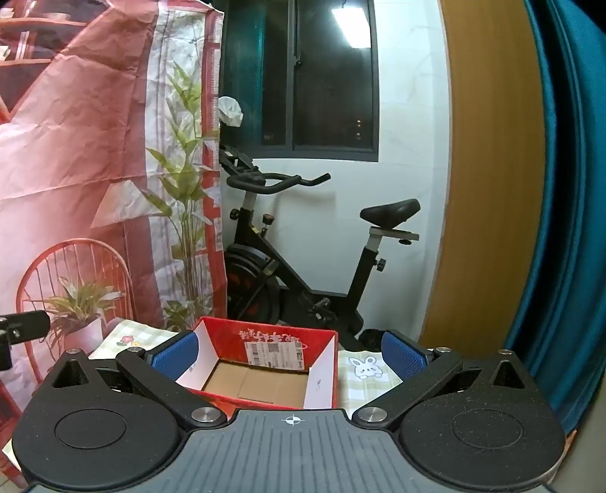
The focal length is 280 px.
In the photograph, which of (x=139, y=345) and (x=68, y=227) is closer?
(x=68, y=227)

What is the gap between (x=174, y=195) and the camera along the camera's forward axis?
0.937 m

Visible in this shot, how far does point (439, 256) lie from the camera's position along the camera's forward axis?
0.725 metres

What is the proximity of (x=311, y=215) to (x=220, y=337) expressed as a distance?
0.983 meters

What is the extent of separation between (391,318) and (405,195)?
0.660 metres

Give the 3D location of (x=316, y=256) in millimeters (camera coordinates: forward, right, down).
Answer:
(1516, 141, -45)

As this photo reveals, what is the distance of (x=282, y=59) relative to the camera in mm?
1392

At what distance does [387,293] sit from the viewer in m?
1.435

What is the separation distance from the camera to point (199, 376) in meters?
0.552

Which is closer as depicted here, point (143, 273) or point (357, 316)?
point (143, 273)

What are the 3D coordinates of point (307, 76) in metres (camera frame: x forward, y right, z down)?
(1.369, 0.097, -1.083)

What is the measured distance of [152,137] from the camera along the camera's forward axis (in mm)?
780

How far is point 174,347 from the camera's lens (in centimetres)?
10.4

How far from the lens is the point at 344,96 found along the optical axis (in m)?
1.329

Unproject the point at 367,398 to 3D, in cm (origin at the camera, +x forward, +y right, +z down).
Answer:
(54.6, 16.7, 28.9)

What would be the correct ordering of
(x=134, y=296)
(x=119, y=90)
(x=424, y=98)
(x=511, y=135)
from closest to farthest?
1. (x=511, y=135)
2. (x=119, y=90)
3. (x=134, y=296)
4. (x=424, y=98)

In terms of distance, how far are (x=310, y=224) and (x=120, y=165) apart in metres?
1.001

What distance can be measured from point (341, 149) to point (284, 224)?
20.54 inches

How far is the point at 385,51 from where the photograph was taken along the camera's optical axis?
1.058 metres

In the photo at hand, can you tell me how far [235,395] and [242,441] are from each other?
571mm

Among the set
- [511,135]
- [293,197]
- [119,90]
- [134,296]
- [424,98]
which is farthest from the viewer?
[293,197]

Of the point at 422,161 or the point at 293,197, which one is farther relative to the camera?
the point at 293,197

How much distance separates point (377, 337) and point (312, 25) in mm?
1859
